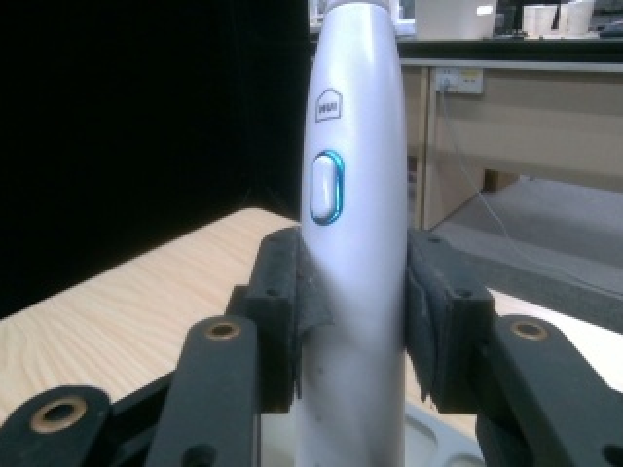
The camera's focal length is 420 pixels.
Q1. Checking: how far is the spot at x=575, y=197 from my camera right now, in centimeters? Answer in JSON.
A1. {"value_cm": 208.2}

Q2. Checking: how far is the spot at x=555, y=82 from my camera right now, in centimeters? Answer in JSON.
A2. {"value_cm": 135.3}

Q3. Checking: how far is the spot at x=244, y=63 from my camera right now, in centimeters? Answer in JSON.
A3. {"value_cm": 101.7}

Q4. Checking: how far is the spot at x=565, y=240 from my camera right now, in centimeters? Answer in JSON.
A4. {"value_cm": 175.0}

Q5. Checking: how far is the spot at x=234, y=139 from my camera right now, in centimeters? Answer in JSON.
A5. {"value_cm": 106.4}

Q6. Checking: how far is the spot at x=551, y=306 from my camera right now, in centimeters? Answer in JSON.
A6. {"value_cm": 140.7}

